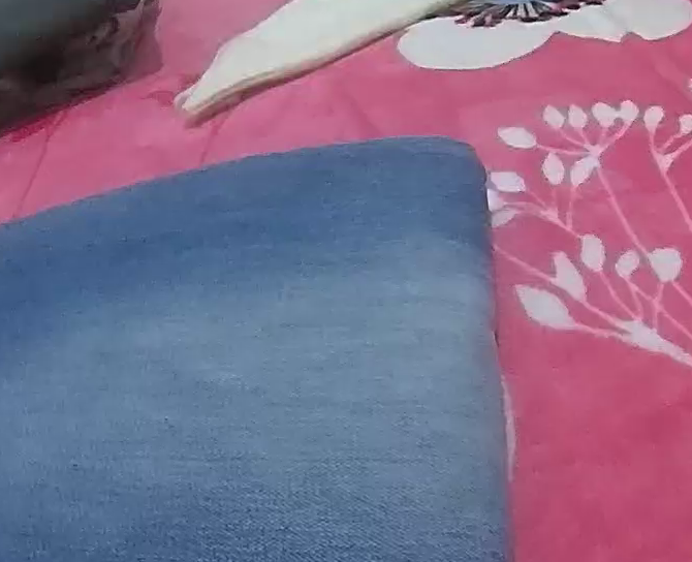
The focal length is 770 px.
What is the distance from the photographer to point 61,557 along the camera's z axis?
17.3 cm

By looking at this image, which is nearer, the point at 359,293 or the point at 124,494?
the point at 124,494

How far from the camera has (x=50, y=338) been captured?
23.5 centimetres

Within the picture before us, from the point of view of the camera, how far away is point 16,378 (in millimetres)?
224

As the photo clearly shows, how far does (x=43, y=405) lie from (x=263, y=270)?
0.255ft

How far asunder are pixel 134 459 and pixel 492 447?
92 millimetres

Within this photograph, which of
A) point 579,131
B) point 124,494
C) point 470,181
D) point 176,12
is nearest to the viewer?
point 124,494

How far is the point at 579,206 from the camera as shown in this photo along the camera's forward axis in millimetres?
277

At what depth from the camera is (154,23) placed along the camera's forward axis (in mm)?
705

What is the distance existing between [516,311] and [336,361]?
6.7 cm

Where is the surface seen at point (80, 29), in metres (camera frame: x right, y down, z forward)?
(-0.197, -0.201, 0.548)

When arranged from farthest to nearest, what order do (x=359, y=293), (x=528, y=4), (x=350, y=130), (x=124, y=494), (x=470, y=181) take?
1. (x=528, y=4)
2. (x=350, y=130)
3. (x=470, y=181)
4. (x=359, y=293)
5. (x=124, y=494)

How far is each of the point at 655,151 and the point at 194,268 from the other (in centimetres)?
18.7

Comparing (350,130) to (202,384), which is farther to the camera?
(350,130)

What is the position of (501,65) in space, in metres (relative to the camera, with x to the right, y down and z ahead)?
(0.082, -0.119, 0.401)

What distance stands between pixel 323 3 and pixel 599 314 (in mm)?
399

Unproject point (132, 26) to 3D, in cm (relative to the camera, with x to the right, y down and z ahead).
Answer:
(-17.8, -22.7, 62.8)

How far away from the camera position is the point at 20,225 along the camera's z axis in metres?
0.286

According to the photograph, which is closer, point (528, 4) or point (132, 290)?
point (132, 290)

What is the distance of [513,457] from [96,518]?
11.0 centimetres

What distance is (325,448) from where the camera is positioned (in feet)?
0.613

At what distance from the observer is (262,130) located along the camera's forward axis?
41.3cm

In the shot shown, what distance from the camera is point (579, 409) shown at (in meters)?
0.203
